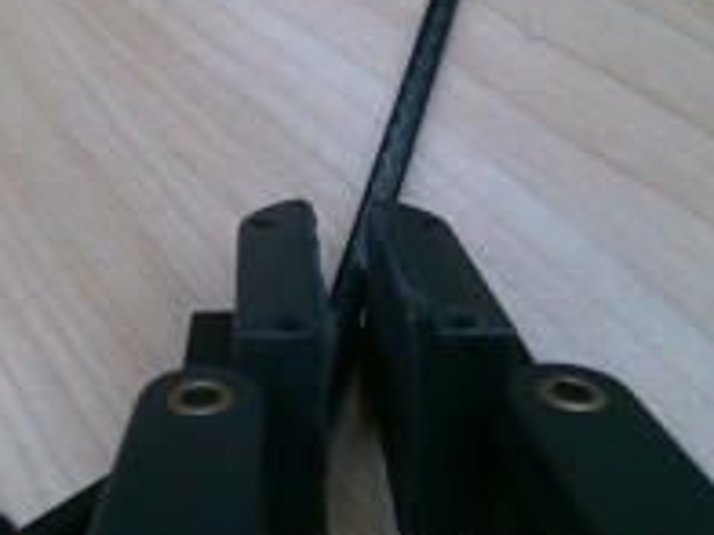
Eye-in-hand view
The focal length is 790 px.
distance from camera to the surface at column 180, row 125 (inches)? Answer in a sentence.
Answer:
The range from the camera to the surface at column 180, row 125 is 4.9 in.
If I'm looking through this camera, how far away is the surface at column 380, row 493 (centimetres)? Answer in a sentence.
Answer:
From where the picture was taken, the surface at column 380, row 493 is about 9.3 cm away.
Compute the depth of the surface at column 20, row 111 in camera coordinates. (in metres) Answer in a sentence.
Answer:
The surface at column 20, row 111 appears at a camera distance of 0.122 m.
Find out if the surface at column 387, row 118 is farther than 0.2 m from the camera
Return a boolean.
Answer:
false
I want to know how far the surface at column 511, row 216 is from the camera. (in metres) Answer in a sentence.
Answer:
The depth of the surface at column 511, row 216 is 0.122 m.
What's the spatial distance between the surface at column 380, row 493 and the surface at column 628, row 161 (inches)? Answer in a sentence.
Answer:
As the crow flies, the surface at column 380, row 493 to the surface at column 628, row 161 is 2.7 in.
